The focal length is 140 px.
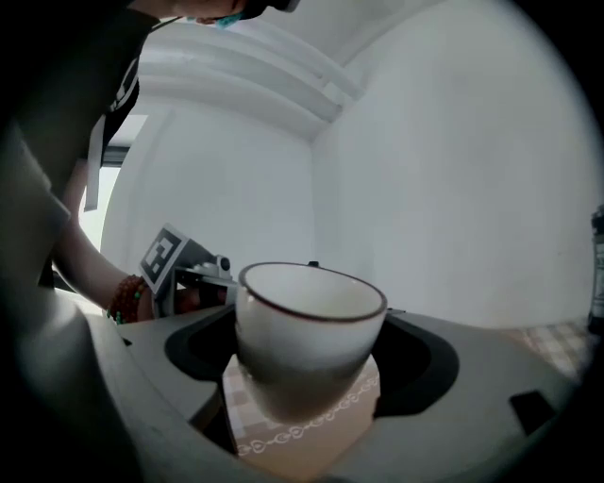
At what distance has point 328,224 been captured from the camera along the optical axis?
2.503 feet

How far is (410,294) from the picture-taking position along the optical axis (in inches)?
15.45

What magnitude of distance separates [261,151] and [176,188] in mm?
508

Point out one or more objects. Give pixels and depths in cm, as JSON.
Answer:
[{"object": "cup", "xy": [307, 321], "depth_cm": 4.7}]

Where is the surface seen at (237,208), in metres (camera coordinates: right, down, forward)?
(-0.317, -0.140, 0.642)

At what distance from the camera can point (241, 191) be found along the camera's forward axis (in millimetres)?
662

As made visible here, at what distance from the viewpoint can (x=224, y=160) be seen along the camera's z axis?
62.9 centimetres

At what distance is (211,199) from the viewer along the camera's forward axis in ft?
1.911

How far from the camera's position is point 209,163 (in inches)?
23.19

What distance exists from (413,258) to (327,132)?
90.9 centimetres

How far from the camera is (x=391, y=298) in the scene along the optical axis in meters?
0.448

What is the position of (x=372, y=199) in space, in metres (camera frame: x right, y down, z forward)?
(0.290, -0.161, 0.550)

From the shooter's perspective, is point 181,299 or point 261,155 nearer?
point 181,299

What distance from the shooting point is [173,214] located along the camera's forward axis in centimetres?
48.3

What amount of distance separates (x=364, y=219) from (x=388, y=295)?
1.055 feet

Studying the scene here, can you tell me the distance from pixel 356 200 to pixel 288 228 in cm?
38.0

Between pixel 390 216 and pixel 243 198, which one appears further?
pixel 243 198

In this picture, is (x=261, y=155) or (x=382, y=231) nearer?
(x=382, y=231)
